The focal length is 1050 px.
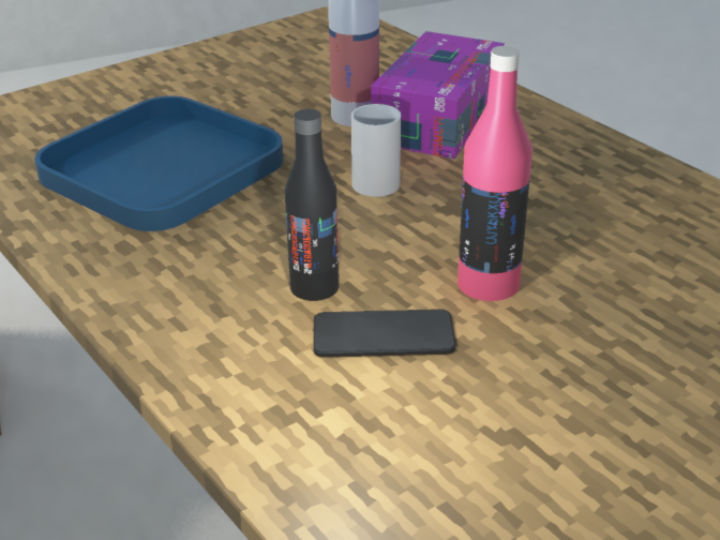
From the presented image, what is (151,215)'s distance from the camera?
1380 millimetres

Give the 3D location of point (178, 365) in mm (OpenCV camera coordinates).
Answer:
(-201, 106, 1163)

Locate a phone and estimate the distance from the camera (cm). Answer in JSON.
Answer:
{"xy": [384, 333], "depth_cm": 119.4}

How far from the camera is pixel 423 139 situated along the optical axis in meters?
1.55

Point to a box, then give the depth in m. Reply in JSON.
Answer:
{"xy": [437, 91], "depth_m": 1.520}

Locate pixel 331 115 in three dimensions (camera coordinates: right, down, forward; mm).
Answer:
(-45, -245, 1664)

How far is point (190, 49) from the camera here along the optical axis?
190.1 centimetres

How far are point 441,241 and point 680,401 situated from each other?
1.277ft

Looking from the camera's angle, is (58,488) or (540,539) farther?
(58,488)

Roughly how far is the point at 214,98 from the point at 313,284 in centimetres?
59.9

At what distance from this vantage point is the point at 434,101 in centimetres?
151.2

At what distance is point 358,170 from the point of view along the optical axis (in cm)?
145.2

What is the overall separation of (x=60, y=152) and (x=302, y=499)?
30.66 inches

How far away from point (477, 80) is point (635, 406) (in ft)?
2.11

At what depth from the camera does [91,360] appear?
2.66 meters

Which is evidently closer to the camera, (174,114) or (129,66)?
(174,114)

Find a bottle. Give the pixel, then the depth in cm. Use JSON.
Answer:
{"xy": [495, 189], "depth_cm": 117.1}

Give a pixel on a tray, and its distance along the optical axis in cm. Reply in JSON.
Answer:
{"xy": [160, 162], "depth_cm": 154.5}

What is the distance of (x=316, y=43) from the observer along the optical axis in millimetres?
1920

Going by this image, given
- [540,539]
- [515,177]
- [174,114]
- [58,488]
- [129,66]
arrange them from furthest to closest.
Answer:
1. [58,488]
2. [129,66]
3. [174,114]
4. [515,177]
5. [540,539]

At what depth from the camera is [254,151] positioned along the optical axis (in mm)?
1570
